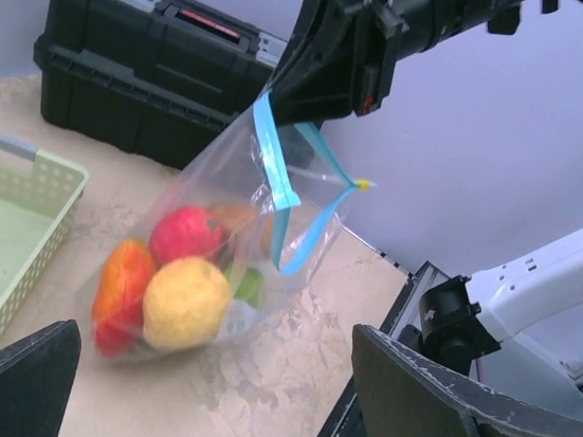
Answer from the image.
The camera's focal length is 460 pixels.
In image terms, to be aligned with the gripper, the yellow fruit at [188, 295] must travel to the right.
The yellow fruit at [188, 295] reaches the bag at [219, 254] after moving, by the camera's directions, 1.0 inches right, 1.3 inches up and 0.1 inches back.
